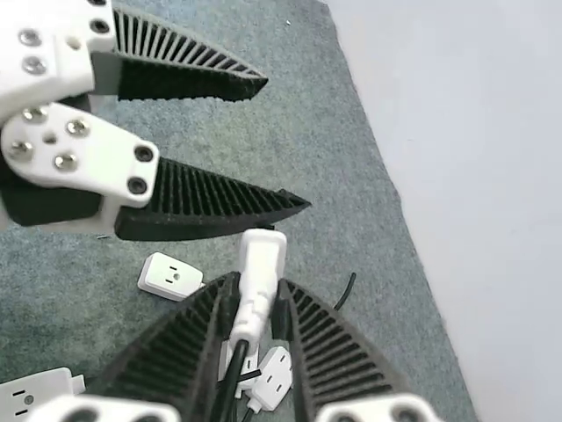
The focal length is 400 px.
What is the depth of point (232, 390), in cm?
10.3
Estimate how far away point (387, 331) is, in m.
0.452
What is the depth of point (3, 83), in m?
0.096
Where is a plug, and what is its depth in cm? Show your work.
Position in the image: (167, 277)
Edge pixels: (164, 297), (178, 260)
Span in pixels = sqrt((178 - 164)^2 + (297 - 260)^2) = 40 px
Physical span: about 3.3 cm
Depth = focal length * physical span / span in pixels = 400 * 3.3 / 40 = 33.0 cm
